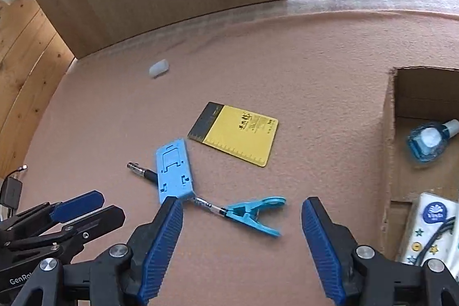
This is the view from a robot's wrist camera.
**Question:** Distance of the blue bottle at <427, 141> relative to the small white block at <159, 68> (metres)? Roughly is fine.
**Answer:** ~0.34 metres.

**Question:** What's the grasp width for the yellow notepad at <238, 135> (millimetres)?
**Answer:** ~51 millimetres.

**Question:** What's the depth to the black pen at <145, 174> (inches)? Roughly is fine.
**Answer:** ~11 inches.

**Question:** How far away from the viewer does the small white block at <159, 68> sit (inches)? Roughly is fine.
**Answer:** ~14 inches.

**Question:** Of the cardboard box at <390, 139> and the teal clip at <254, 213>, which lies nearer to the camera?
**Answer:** The cardboard box.

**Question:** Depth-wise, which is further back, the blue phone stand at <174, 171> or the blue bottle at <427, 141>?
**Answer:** The blue phone stand.

